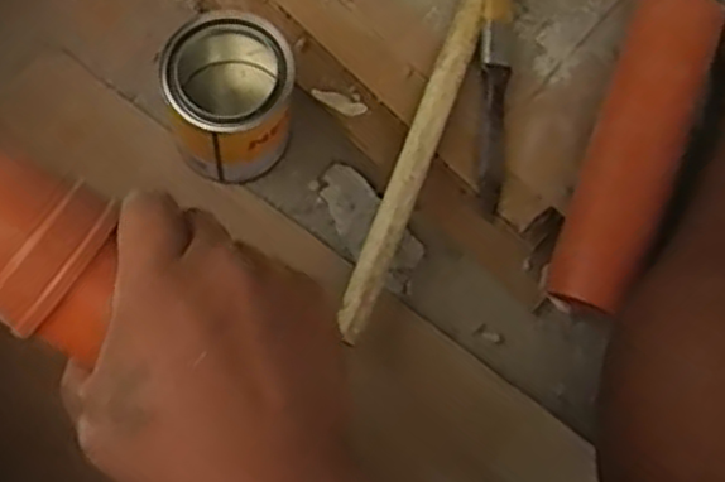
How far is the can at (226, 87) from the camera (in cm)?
57.3
